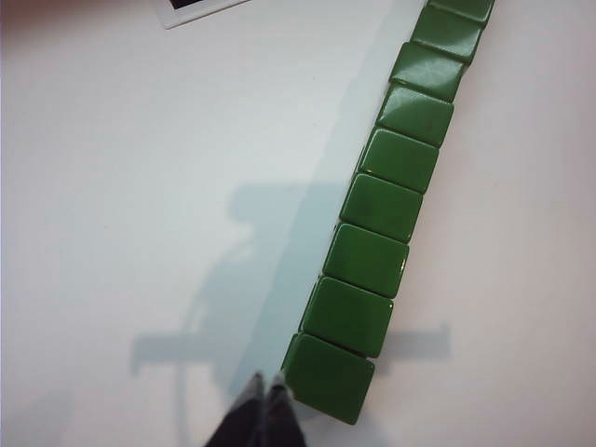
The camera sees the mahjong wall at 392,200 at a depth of 25.0 cm.
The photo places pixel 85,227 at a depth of 27.9 cm.
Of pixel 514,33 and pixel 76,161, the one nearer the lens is pixel 76,161.
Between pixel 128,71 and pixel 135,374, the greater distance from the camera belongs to pixel 128,71.
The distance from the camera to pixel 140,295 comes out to 26.9 cm.
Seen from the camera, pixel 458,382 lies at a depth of 26.7 cm.
